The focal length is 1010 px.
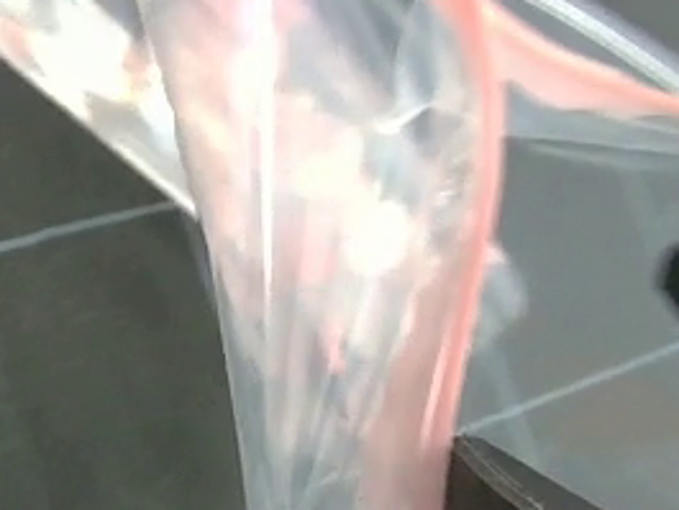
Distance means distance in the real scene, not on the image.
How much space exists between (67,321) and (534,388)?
0.186 metres

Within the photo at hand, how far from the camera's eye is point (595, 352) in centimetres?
42.2

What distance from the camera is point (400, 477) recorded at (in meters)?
0.153

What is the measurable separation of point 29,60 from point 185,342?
10.9 centimetres

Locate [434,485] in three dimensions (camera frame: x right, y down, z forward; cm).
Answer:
(1.4, 3.5, 15.2)

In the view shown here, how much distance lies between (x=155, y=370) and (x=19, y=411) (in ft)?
0.155

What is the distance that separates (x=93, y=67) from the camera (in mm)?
348

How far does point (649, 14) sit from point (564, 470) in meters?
0.226

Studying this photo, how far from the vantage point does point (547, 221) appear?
16.91 inches

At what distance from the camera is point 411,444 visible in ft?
0.496

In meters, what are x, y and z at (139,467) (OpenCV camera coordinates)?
(-0.064, 0.068, 0.315)

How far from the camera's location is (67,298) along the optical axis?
320mm

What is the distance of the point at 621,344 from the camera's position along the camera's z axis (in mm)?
430

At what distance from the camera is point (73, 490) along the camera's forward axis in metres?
0.302

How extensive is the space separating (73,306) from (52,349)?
0.053 ft

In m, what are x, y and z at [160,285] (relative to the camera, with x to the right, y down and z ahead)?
(-0.061, 0.010, 0.337)

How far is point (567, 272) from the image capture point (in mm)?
427
